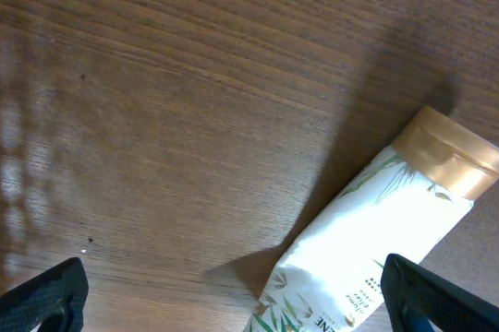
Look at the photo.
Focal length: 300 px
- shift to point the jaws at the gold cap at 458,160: 10 cm right, then 2 cm up.
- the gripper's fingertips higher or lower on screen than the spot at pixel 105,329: Higher.
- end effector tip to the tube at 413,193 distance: 10 cm.
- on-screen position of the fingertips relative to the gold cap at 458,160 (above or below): Below.
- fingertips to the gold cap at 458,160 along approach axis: 5 cm.
